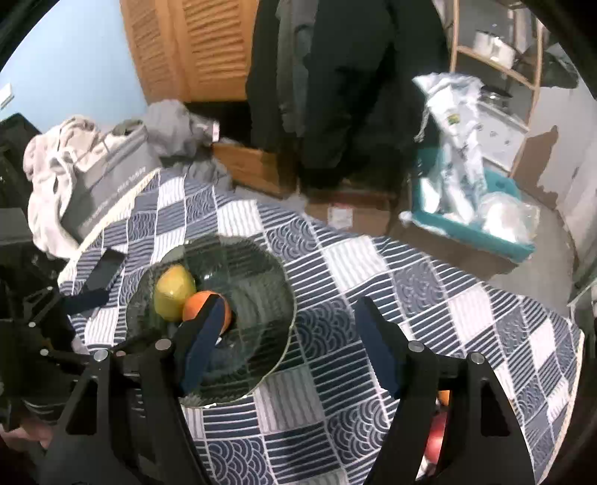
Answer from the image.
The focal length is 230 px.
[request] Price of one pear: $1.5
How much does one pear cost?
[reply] One pear costs $1.5.
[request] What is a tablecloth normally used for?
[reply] It is used to cover and protect a table.
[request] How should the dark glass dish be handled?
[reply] Hold it gently but securely and keep it level, since it could break or spill what it holds.
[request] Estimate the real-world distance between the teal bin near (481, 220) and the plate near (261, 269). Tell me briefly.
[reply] Best guess: 0.495 meters.
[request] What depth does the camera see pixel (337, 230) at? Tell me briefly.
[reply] Approximately 0.347 meters.
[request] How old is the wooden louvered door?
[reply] I can't tell its age from the photo.
